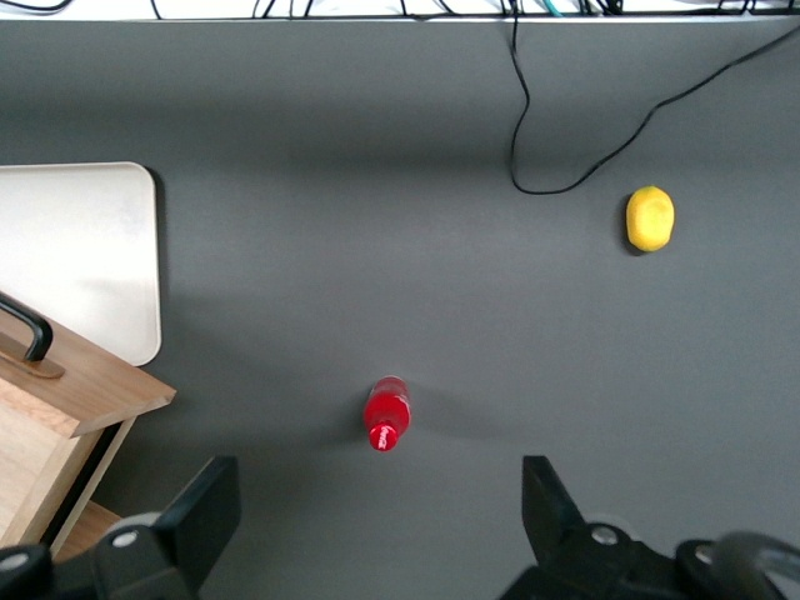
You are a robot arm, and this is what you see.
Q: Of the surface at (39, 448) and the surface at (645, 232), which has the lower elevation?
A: surface at (645, 232)
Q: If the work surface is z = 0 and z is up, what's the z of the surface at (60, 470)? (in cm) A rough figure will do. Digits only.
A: 26
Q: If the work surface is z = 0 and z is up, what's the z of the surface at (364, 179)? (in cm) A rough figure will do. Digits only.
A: 0
